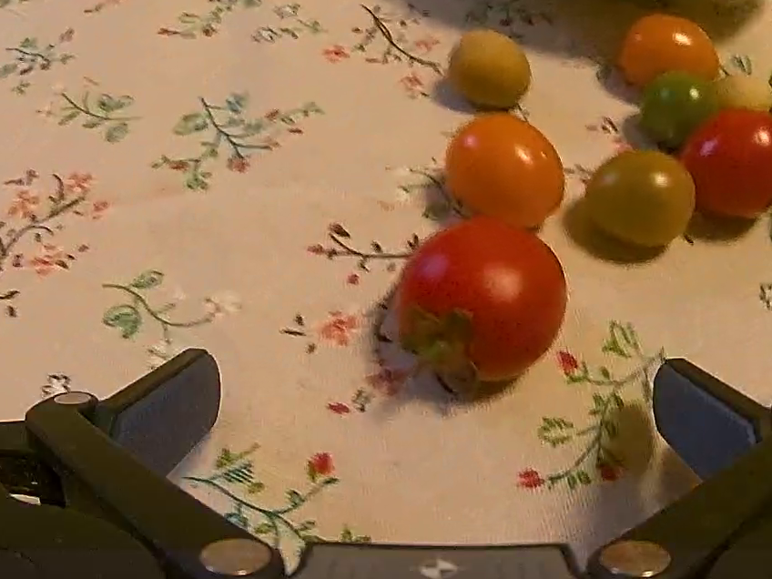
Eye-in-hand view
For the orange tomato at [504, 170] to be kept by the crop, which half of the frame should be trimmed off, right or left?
left

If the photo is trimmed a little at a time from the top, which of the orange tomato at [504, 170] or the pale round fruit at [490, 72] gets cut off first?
the pale round fruit

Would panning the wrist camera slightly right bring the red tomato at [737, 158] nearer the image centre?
yes

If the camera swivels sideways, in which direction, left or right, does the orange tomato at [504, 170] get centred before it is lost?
right

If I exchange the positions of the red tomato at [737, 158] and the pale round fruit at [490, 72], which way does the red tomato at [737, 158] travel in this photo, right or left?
left

